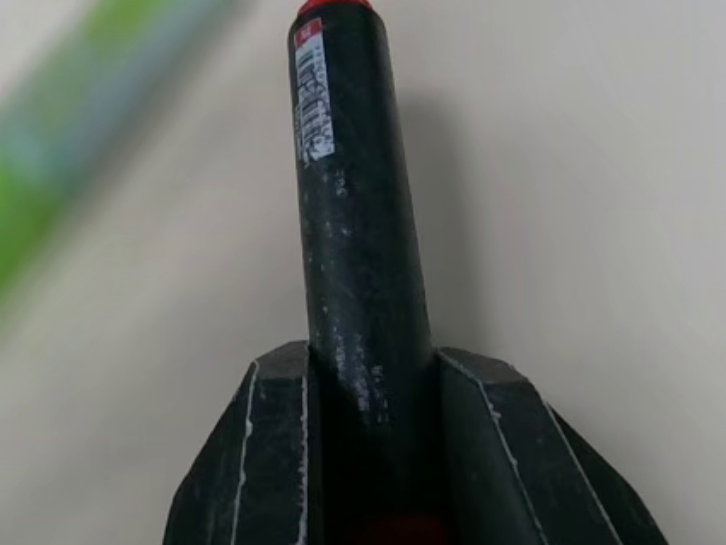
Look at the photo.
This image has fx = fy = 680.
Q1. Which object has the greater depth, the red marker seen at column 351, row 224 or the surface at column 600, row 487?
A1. red marker seen at column 351, row 224

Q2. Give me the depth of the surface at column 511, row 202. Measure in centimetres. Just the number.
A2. 13.2

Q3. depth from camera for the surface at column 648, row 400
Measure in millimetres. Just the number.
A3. 111

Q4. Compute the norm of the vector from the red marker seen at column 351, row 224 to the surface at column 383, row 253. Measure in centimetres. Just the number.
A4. 0.6

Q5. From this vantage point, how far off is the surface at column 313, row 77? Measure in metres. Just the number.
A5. 0.109

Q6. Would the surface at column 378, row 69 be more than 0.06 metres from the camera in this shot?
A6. Yes

